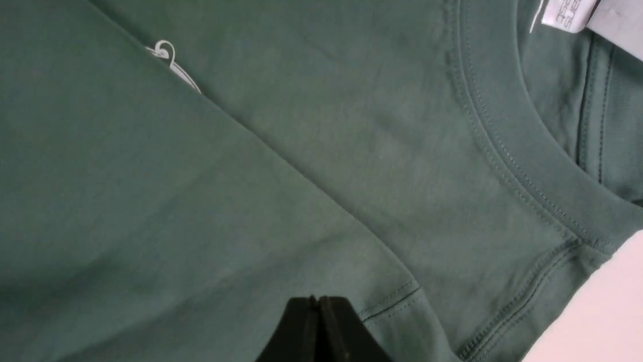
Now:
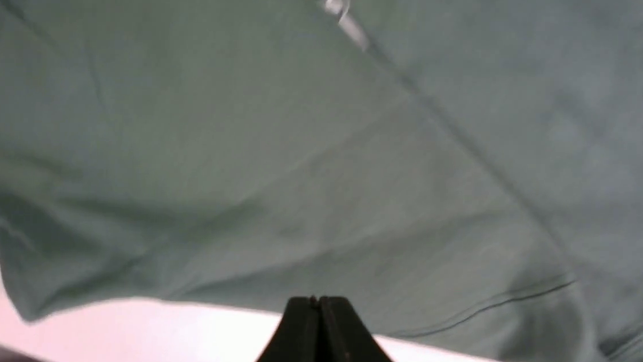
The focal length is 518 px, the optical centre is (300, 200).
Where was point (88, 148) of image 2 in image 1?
out of view
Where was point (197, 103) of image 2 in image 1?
[31, 165]
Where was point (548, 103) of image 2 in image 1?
[367, 128]
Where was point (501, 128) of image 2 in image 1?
[330, 155]
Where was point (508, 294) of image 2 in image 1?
[366, 312]
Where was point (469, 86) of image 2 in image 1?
[295, 120]
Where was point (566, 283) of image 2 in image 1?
[411, 291]
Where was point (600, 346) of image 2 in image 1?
[457, 349]
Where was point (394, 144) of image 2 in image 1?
[236, 182]
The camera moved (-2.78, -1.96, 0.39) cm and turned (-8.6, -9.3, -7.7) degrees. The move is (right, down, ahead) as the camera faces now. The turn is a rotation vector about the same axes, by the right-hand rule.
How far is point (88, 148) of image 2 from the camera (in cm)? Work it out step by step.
Match in image 1: out of view, so can't triangulate
Estimated depth ≈ 24.8 cm
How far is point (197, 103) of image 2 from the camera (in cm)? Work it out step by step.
Match in image 1: (31, 165)
Lens distortion: small
With the camera's turn undone = (31, 165) rotated by (8.6, 9.3, 7.7) degrees = (137, 61)
Parallax in x = 137 - 197 = -60 px
Pixels from centre = 137 - 300 = -163 px
Depth = (focal length * move right - pixels from centre * move ahead) / parallax = (518 * (-2.78) - (-163) * 0.39) / (-60) = (-1440.04 - (-63.57)) / (-60) = -1376.47 / (-60) = 22.9 cm
